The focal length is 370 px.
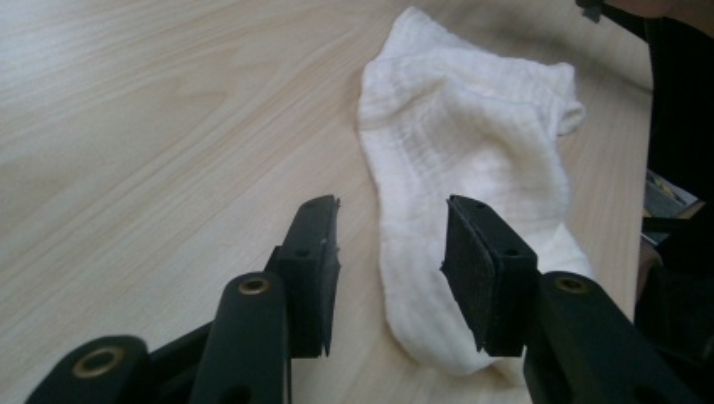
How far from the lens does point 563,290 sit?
0.218 feet

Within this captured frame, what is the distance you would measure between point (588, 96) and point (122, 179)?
34.3cm

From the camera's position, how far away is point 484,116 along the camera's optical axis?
0.177m

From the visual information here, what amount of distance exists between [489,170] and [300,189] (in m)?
0.092

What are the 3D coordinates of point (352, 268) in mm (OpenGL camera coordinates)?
(-2, -29, -159)

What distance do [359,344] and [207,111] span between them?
12.9cm

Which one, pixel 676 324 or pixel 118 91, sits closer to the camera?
pixel 118 91

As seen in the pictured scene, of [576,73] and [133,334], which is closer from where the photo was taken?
[133,334]

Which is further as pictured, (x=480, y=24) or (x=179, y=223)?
(x=480, y=24)

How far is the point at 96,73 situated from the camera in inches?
6.70

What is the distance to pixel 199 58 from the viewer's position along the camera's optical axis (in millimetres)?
196

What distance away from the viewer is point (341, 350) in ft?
0.459

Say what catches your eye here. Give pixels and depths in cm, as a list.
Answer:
- cloth (455, 159): 18.6 cm

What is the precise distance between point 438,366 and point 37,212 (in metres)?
0.160

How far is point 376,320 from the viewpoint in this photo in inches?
5.92

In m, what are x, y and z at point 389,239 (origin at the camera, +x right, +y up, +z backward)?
(0.015, -0.017, -0.167)

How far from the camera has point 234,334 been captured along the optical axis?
0.188 ft

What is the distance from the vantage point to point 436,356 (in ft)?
0.465
